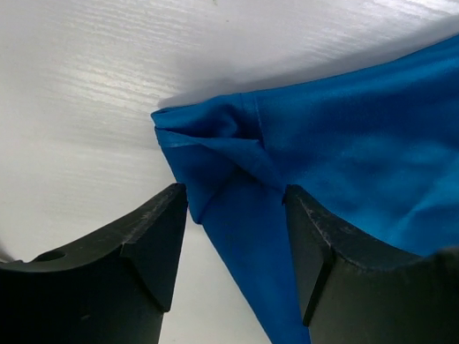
Quick sanity check: is the cloth located at (x=410, y=145) closer than 15 cm to the end effector tips? (Y/N)
Y
